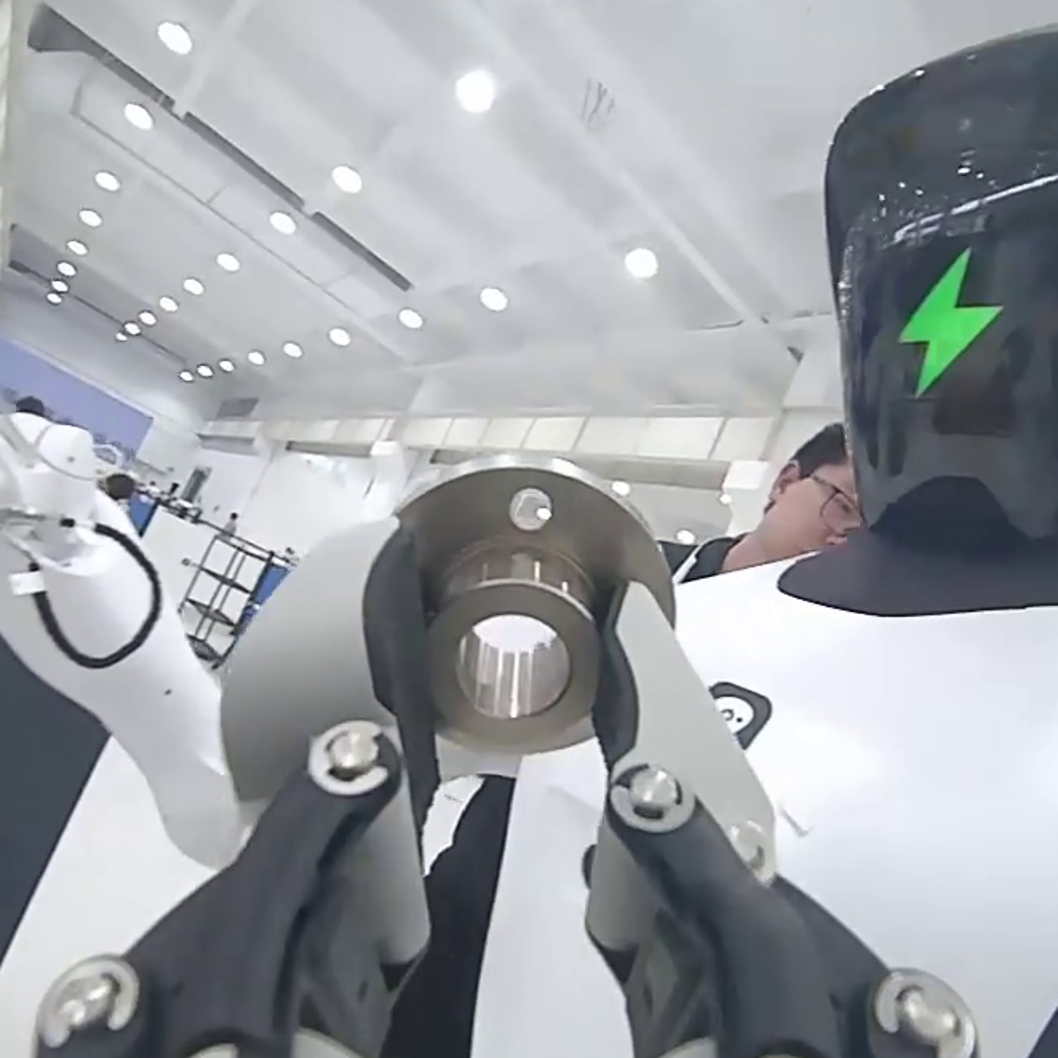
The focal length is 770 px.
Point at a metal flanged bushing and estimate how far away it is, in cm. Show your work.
Pixel: (523, 552)
Opposite edges: (518, 457), (570, 743)
Size in pixels = sqrt((570 - 518)^2 + (743 - 457)^2) = 291 px
Physical size ≈ 5.1 cm
Depth = focal length * physical size / size in pixels = 770 * 5.1 / 291 = 13.5 cm
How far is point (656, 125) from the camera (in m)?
4.925
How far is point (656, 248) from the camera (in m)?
5.986
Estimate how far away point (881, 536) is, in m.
0.401
